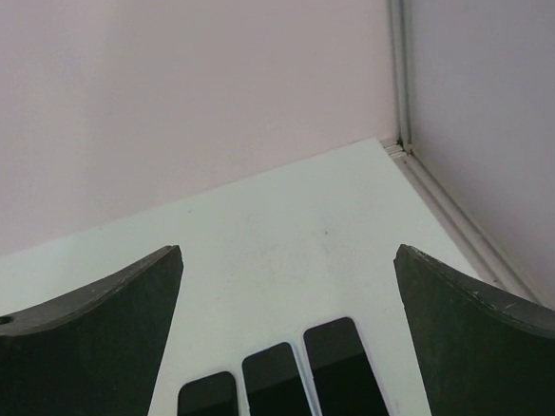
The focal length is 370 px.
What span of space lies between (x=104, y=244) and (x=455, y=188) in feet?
2.226

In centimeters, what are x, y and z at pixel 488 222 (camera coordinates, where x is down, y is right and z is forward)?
(2.3, 32.3, 55.3)

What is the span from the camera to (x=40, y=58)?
2.003 feet

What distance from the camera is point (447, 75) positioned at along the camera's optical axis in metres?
0.559

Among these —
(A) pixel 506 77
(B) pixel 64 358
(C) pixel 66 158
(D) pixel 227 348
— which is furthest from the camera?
(C) pixel 66 158

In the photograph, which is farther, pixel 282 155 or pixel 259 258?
pixel 282 155

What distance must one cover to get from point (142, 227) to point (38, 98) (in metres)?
0.290

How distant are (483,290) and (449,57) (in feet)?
1.785

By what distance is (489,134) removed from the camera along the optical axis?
491mm

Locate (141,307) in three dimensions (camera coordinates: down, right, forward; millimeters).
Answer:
(30, -41, 112)

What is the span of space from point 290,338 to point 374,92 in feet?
1.638

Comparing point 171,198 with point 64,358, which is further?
point 171,198

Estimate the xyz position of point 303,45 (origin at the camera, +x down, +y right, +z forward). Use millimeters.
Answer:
(-287, 46, 656)

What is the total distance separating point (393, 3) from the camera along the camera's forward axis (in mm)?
619

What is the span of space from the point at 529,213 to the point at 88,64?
698mm

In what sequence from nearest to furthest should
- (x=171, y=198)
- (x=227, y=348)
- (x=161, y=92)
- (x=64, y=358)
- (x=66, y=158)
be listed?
1. (x=64, y=358)
2. (x=227, y=348)
3. (x=161, y=92)
4. (x=66, y=158)
5. (x=171, y=198)

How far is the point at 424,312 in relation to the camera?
0.385 feet

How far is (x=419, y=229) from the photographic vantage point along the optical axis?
22.31 inches

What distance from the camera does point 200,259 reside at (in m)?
0.651

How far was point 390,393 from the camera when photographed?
1.328 ft

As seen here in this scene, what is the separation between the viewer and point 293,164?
0.790 m

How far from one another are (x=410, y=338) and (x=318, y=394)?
0.425 ft

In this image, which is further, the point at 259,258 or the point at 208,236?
the point at 208,236
